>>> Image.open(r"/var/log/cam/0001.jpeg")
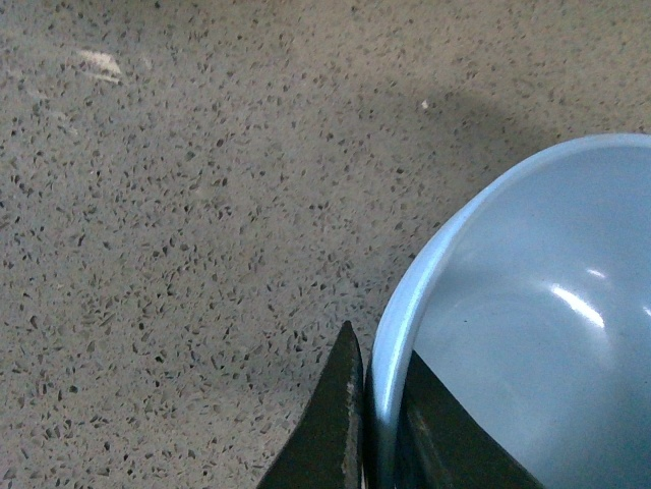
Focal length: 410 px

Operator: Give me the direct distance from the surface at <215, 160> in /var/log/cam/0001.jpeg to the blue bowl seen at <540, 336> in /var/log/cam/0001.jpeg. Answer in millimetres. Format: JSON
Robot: {"answer_mm": 123}
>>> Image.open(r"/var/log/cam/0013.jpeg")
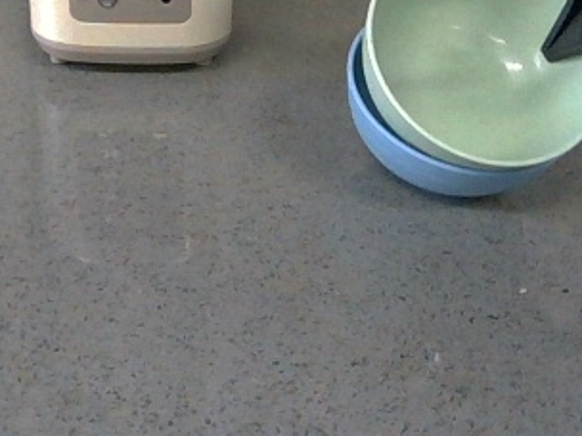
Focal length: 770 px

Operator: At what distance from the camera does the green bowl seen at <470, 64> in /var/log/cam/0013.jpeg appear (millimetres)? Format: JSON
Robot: {"answer_mm": 495}
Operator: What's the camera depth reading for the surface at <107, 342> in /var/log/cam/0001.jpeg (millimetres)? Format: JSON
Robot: {"answer_mm": 125}
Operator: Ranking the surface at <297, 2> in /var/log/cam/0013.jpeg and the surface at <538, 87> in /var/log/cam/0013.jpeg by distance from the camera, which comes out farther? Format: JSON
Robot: {"answer": "surface at <297, 2> in /var/log/cam/0013.jpeg"}
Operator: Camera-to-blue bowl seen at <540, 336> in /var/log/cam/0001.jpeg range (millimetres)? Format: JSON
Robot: {"answer_mm": 129}
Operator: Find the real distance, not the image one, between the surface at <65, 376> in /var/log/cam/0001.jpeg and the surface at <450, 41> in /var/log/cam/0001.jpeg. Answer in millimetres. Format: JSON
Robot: {"answer_mm": 188}
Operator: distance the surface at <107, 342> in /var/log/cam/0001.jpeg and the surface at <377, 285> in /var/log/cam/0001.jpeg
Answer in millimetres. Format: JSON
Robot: {"answer_mm": 89}
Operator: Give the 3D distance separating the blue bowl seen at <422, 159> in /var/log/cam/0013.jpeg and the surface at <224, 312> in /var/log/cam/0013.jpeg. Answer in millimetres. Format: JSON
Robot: {"answer_mm": 148}
